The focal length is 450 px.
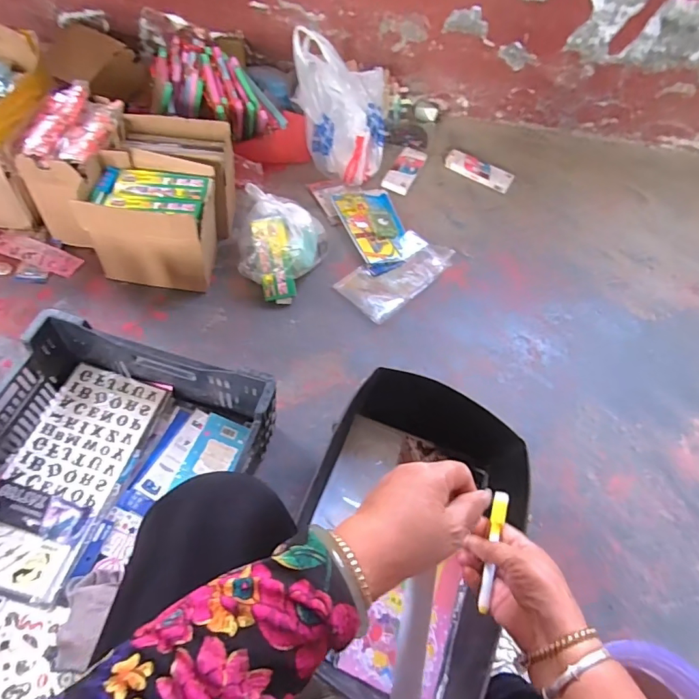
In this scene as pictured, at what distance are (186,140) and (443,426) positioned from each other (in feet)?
2.762

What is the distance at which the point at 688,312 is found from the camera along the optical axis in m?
1.291

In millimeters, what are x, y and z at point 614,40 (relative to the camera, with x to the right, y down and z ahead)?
(877, -1024, 1502)

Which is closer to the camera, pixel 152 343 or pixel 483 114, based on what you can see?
pixel 152 343

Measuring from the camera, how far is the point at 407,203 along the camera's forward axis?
135.1cm

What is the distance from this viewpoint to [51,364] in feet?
2.527

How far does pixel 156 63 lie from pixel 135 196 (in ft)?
1.812

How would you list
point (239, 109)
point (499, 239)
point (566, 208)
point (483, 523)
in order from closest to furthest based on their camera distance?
point (483, 523)
point (239, 109)
point (499, 239)
point (566, 208)

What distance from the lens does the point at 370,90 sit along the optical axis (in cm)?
123.6

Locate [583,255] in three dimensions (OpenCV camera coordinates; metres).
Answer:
(0.716, -0.286, 1.385)

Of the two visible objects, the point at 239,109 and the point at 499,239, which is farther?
the point at 499,239

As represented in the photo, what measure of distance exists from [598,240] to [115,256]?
137.7 centimetres

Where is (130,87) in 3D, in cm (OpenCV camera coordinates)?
(-62.0, -74.0, 128.2)

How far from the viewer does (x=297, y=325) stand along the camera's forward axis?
3.422 ft

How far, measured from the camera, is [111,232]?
35.26 inches

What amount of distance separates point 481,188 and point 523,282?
401mm

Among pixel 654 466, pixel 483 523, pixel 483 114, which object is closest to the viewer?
pixel 483 523

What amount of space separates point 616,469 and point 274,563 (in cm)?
90.2

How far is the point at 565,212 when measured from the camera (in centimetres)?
149.2

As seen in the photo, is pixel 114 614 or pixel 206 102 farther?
pixel 206 102

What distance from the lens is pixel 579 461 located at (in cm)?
95.5

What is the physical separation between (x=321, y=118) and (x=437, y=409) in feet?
3.003

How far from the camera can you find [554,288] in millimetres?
1270
